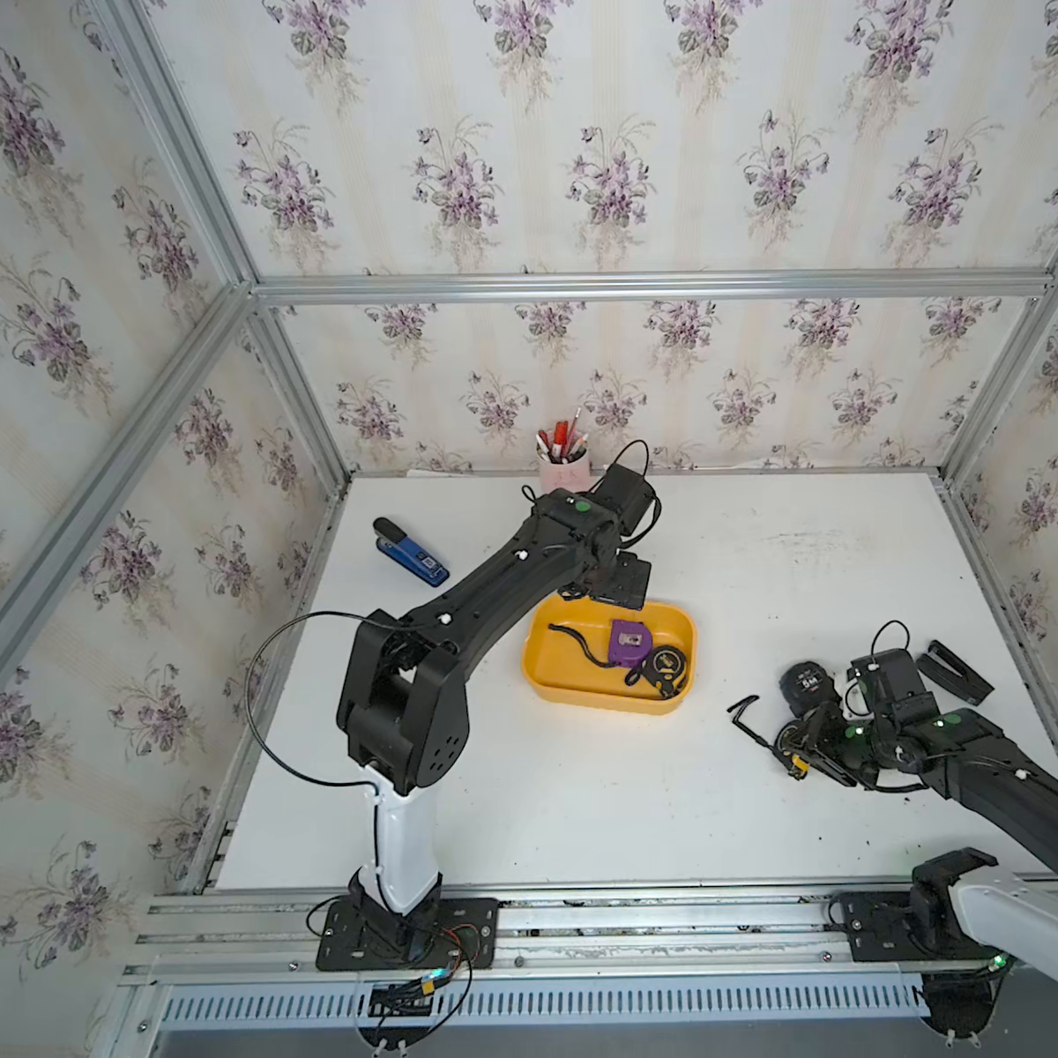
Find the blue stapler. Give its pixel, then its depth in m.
(397, 546), 1.080 m
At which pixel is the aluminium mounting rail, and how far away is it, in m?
(701, 960), 0.739 m
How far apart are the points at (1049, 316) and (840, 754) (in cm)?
75.5
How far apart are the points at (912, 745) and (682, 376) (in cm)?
71.2
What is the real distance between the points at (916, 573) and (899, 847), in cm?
45.0
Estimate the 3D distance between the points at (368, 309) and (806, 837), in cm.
98.9
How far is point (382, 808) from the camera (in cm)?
55.5
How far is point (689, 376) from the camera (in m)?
1.121
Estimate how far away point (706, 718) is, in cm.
92.0
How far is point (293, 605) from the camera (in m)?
1.100
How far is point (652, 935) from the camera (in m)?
0.760
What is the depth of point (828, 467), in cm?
127.1
